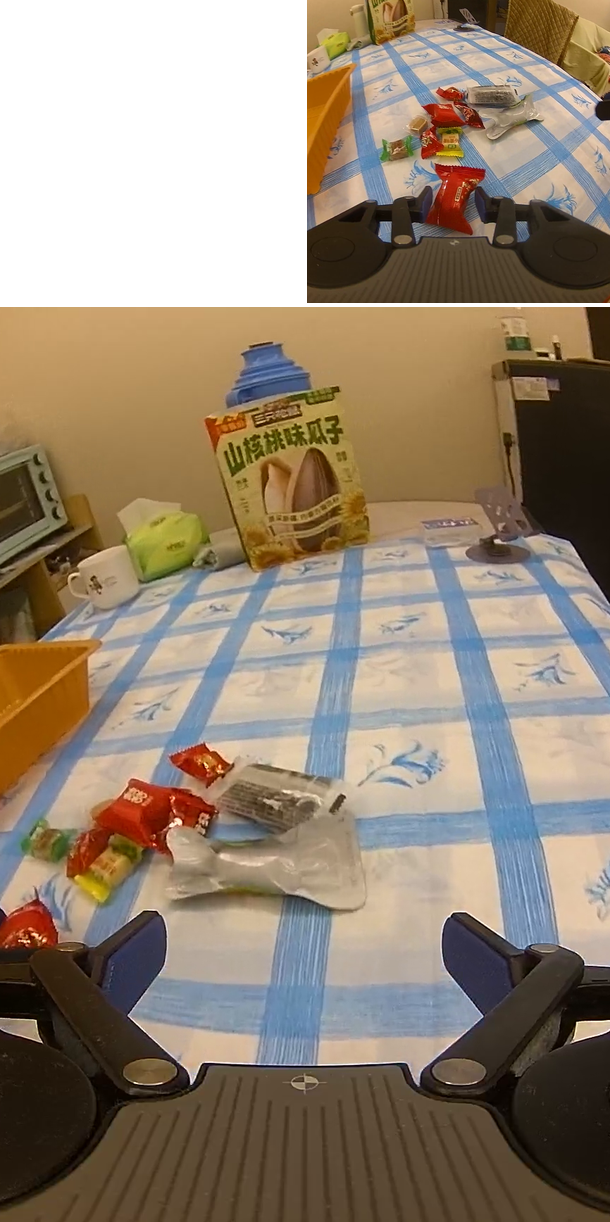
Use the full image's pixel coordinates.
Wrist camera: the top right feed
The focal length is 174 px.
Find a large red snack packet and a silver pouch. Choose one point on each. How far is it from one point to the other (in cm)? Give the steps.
Large red snack packet: at (456, 193), depth ~ 15.3 cm
Silver pouch: at (514, 114), depth ~ 23.0 cm
Offset across the image ~ 12.0 cm
Depth offset = 23.0 - 15.3 = 7.7 cm
Distance = sqrt(offset across the image**2 + depth offset**2) = sqrt(12.0**2 + 7.7**2) = 14.3 cm
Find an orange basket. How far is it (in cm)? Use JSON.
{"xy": [307, 130], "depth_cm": 25.2}
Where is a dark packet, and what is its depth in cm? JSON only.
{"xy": [491, 94], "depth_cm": 25.9}
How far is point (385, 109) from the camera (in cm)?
27.3
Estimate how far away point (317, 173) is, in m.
0.174
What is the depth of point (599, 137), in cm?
23.2
